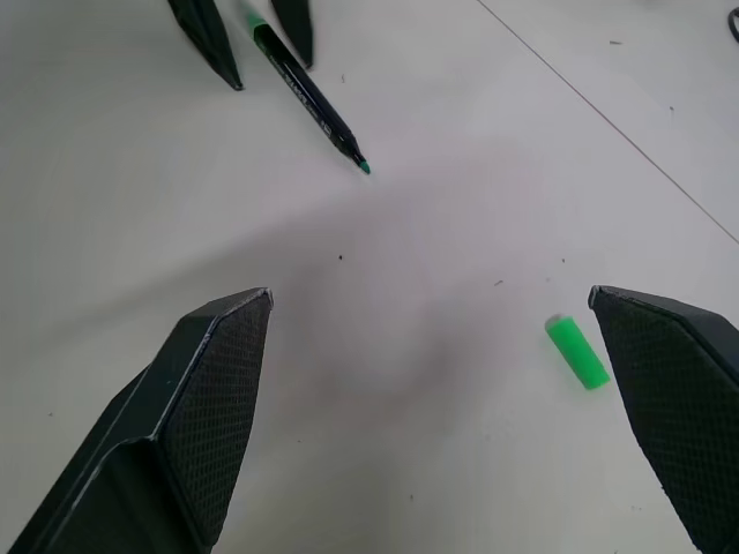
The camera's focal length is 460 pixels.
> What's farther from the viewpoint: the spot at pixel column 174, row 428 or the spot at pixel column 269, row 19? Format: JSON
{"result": "spot at pixel column 269, row 19"}
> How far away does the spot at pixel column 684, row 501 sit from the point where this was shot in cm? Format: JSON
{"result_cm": 7.1}
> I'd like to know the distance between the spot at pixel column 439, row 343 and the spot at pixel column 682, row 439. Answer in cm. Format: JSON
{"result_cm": 13.0}
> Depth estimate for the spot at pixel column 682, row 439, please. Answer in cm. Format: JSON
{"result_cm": 7.1}
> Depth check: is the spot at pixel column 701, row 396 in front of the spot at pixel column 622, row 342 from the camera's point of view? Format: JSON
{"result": true}
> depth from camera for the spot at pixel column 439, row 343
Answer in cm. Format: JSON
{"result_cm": 20.0}
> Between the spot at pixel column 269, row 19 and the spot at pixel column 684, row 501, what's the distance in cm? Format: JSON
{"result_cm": 30.2}
